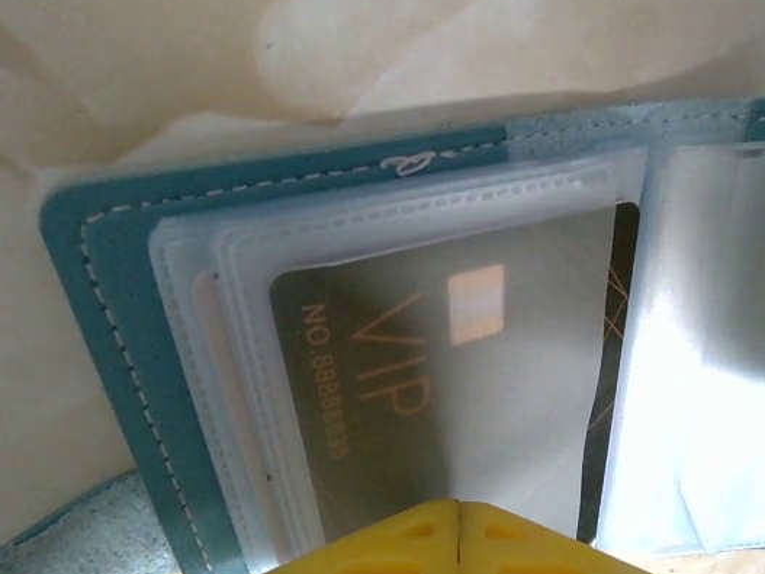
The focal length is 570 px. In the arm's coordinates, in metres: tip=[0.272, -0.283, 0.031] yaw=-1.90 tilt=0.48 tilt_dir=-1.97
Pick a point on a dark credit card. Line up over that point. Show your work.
Dark credit card: at (437, 390)
Where the gripper would land: (440, 501)
Offset right in the picture ~ 0.000 m
Offset up in the picture ~ 0.023 m
Picture right, in the arm's axes = (cos(yaw), sin(yaw)) = (cos(-1.90), sin(-1.90)) = (-0.323, -0.946)
Picture up, in the arm's axes = (-sin(yaw), cos(yaw)) = (0.946, -0.323)
Move = offset right * picture right + offset up * picture up = 0.000 * (-0.323, -0.946) + 0.023 * (0.946, -0.323) = (0.022, -0.007) m
Goal = tip + move = (0.272, -0.283) + (0.022, -0.007) = (0.294, -0.290) m
Length of the move = sqrt(0.022**2 + (-0.007)**2) = 0.023 m
Lined up before moving (within 0.02 m)? 0.023 >= 0.02, so no
